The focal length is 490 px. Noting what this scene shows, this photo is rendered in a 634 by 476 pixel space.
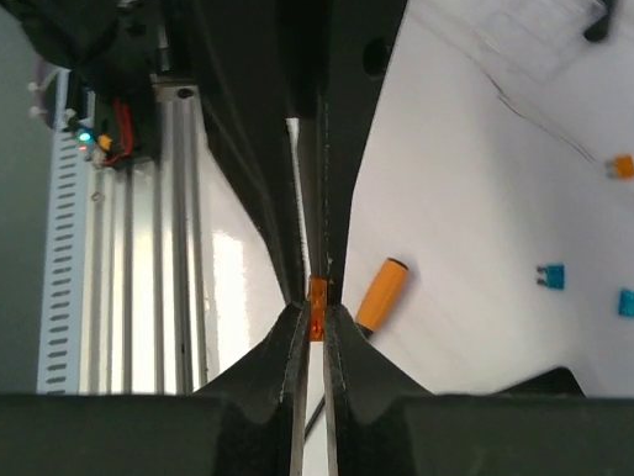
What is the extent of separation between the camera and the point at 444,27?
452 mm

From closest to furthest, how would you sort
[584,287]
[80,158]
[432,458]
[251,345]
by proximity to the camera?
[432,458] → [584,287] → [251,345] → [80,158]

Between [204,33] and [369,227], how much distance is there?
0.29 meters

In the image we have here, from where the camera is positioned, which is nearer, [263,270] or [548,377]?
[548,377]

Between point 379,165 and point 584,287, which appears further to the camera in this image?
point 379,165

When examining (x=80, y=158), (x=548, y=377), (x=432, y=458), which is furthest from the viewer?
(x=80, y=158)

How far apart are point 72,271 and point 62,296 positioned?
0.02 metres

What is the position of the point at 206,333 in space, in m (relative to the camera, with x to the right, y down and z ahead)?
(-0.092, 0.080, 0.402)

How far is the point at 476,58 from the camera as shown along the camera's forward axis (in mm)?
432

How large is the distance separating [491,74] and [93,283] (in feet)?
1.31

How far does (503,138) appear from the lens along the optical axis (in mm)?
400

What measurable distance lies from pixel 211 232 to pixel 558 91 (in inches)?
12.58

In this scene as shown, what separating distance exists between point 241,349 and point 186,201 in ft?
0.49

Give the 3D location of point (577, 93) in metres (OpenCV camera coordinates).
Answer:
(0.216, -0.120, 0.399)

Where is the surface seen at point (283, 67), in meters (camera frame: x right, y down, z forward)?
(-0.009, -0.046, 0.133)

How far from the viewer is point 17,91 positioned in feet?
1.81

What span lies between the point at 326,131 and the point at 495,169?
0.30 metres

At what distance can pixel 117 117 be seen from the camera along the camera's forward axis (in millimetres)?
476

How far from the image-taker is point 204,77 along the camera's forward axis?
0.487 ft

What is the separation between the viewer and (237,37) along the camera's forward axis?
118 millimetres

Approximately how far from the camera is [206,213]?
0.44 metres

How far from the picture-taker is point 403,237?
390 millimetres

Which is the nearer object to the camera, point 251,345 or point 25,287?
point 251,345
